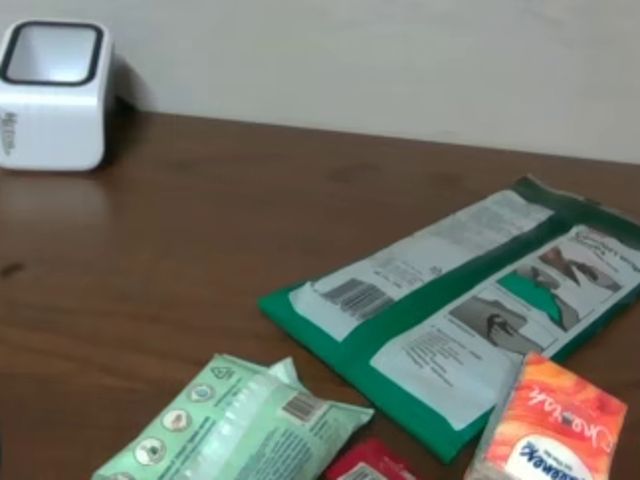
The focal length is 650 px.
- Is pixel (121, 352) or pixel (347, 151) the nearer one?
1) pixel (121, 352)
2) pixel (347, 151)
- 1
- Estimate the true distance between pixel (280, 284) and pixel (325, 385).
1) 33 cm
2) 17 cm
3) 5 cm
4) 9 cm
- 4
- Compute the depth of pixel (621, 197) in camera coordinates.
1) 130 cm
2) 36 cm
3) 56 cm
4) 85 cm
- 3
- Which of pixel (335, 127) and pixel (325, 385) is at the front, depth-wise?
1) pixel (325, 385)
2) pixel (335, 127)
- 1
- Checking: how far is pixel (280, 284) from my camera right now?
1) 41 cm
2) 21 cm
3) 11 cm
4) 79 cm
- 1
